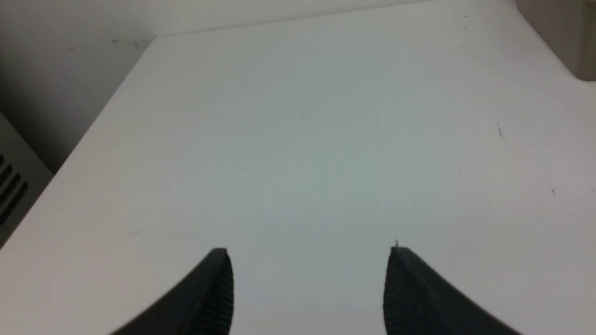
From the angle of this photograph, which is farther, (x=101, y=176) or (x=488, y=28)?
(x=488, y=28)

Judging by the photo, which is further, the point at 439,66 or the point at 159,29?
the point at 159,29

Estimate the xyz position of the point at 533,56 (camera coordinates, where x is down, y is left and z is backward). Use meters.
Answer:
(-0.118, -0.238, -0.428)

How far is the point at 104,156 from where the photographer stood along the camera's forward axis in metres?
0.425

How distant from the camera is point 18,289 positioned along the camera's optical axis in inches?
12.27

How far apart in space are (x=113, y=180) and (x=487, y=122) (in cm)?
34.2

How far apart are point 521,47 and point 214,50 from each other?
1.214 feet

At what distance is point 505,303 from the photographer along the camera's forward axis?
24.6 cm

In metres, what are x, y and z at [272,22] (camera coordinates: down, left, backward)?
(-0.216, 0.039, -0.606)

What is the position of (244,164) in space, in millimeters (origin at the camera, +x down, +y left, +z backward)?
(-8, 50, -379)

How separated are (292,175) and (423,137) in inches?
4.65

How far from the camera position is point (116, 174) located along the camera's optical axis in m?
0.399

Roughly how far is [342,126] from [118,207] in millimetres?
212

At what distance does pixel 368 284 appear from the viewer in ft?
0.883

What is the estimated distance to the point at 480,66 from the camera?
432 mm

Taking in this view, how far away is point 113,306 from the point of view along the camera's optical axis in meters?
0.287

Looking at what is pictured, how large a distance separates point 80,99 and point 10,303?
0.510 meters

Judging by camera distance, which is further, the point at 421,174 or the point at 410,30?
the point at 410,30

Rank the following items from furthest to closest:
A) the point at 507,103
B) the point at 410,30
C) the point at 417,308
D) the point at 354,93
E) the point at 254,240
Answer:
the point at 410,30, the point at 354,93, the point at 507,103, the point at 254,240, the point at 417,308

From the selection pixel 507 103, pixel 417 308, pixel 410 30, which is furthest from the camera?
pixel 410 30

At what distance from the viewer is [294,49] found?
532mm

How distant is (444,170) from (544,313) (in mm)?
126

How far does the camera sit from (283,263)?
0.955ft
